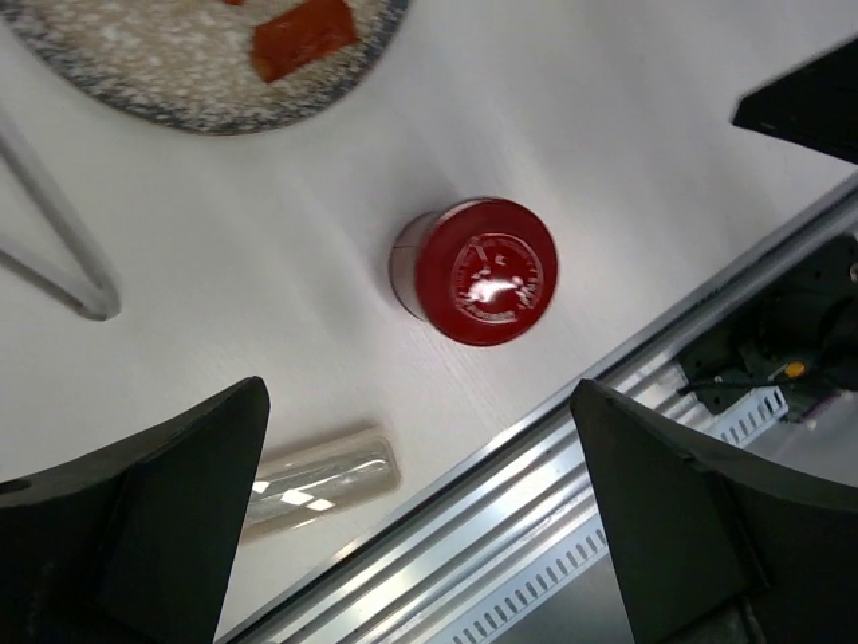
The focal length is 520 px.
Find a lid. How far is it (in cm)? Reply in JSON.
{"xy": [487, 262], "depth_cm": 27.9}
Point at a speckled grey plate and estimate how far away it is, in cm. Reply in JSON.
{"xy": [168, 61], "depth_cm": 33.2}
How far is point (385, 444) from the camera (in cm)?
39.0
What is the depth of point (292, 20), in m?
0.33
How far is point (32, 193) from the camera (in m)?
0.33
